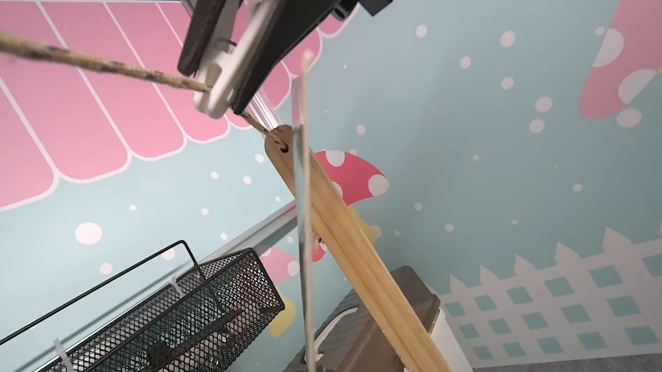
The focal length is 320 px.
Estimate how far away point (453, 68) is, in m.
0.473
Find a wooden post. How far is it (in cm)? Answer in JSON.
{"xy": [346, 241], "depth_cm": 17.0}
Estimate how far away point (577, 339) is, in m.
0.519
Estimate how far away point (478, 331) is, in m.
0.613
